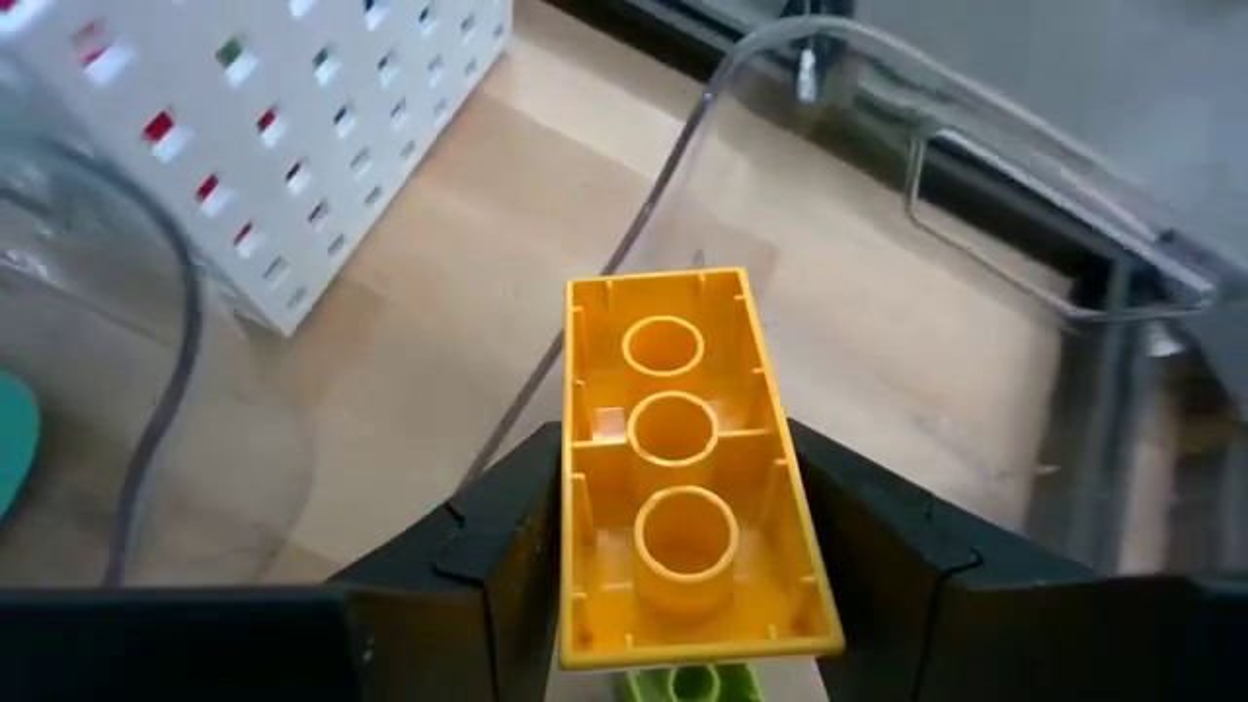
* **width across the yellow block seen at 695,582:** 3.2 centimetres
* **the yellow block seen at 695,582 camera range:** 7.7 centimetres
